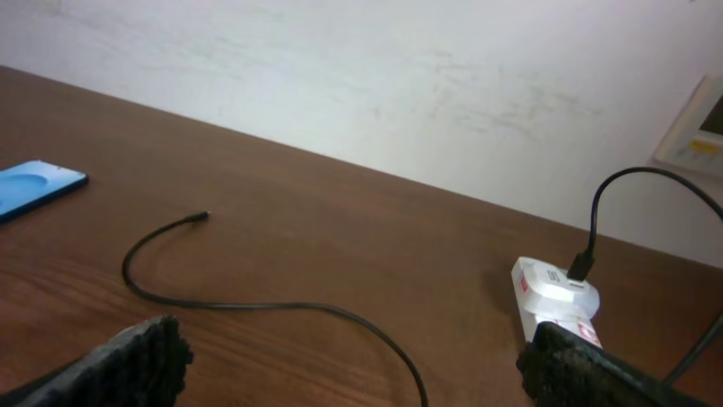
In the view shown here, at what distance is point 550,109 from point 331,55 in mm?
343

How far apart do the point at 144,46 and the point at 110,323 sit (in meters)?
0.54

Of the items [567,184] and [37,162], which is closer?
[37,162]

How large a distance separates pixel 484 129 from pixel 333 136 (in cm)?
24.6

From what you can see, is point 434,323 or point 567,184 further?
point 567,184

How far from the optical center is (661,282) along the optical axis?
516 mm

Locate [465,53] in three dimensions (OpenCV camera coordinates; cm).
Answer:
(15.8, -21.8, 53.6)

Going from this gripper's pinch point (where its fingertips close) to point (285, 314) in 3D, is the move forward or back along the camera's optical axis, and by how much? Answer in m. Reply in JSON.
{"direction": "forward", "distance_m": 0.225}

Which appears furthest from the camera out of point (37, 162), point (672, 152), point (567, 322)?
point (672, 152)

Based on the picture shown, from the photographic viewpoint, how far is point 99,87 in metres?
0.68

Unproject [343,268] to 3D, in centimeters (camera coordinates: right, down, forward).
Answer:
(-1.5, 7.0, 39.0)

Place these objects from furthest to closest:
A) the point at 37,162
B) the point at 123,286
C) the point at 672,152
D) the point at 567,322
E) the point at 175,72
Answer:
the point at 175,72 > the point at 672,152 > the point at 37,162 > the point at 567,322 > the point at 123,286

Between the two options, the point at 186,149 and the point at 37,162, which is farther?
the point at 186,149

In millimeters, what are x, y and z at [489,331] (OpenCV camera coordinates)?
(127, 125, 354)

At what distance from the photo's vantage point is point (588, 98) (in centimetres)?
52.9

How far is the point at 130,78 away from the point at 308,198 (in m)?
0.44

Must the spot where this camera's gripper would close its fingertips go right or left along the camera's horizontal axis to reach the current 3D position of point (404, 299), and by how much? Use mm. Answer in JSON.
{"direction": "right", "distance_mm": 47}

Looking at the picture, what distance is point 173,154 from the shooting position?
1.736 ft

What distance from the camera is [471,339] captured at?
0.34m

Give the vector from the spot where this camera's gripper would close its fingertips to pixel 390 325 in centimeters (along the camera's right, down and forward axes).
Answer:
(2.9, 7.7, 24.0)

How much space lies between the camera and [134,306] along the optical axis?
292mm

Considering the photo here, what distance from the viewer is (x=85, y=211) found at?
37.8 cm

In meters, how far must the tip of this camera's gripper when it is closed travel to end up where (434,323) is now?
0.28

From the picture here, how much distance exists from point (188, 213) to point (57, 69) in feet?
1.71

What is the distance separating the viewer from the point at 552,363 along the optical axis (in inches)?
3.30

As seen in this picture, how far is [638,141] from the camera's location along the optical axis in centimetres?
54.0

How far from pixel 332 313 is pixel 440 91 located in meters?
0.39
